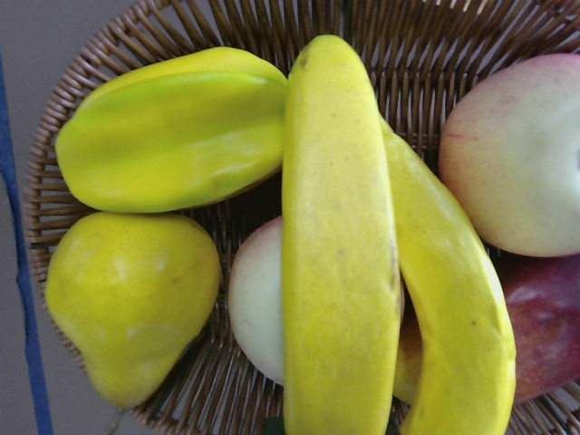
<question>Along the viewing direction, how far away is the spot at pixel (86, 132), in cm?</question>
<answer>Approximately 16.4 centimetres.</answer>
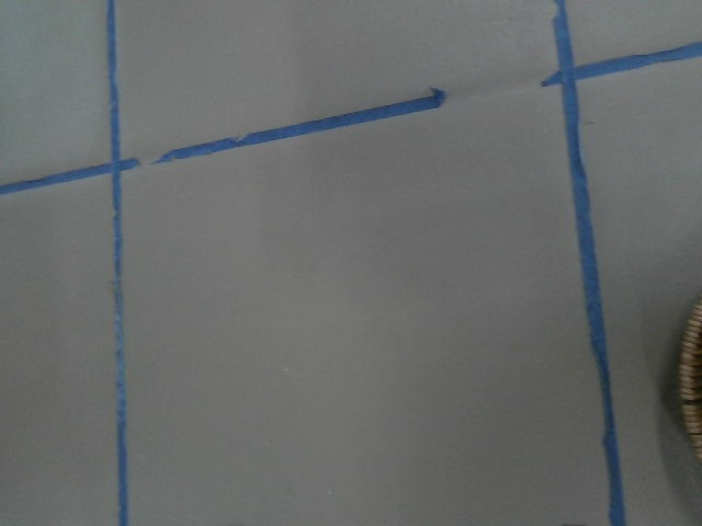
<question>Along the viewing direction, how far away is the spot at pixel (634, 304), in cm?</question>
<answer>Approximately 34.0 centimetres.</answer>
